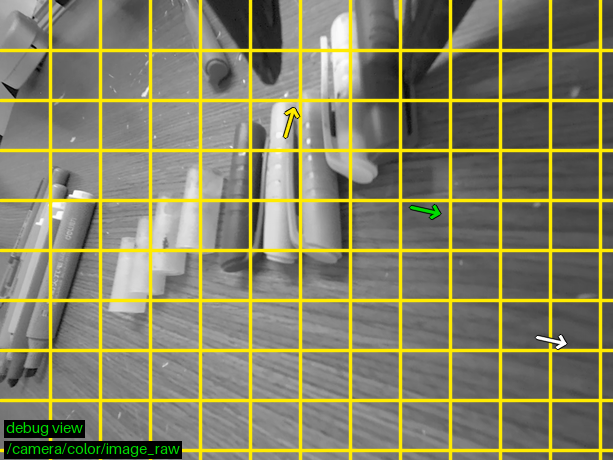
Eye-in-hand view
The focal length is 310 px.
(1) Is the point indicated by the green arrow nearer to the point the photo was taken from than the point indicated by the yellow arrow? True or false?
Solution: true
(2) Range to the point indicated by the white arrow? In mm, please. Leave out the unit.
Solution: 60
